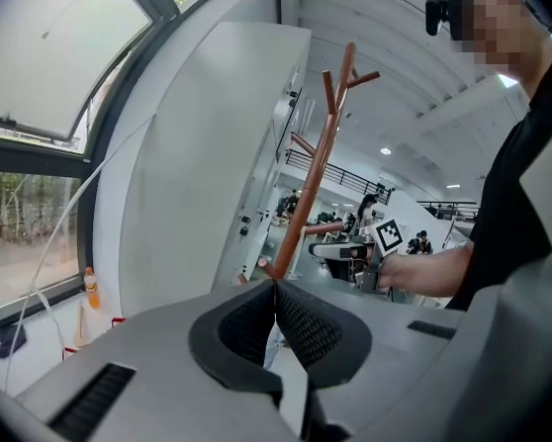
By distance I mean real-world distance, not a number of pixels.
Operator: Compute the norm of the vector from pixel (218, 200) to pixel (302, 341).
Robot: ~38.8 cm
Operator: Compute the norm of the vector from pixel (284, 144) to pixel (202, 141).
Robot: ~46.9 cm
Operator: Compute the norm of the vector from pixel (212, 185) to pixel (222, 249).
Robot: ~18.6 cm
Operator: Which one is more in the foreground, pixel (302, 341) or pixel (202, 141)?
Robot: pixel (302, 341)
Operator: Along the viewing direction, how far away is pixel (284, 144)?
Robot: ~72.7 cm
Operator: What's the distance to pixel (212, 185) from the camera position?
Robot: ~39.3 cm
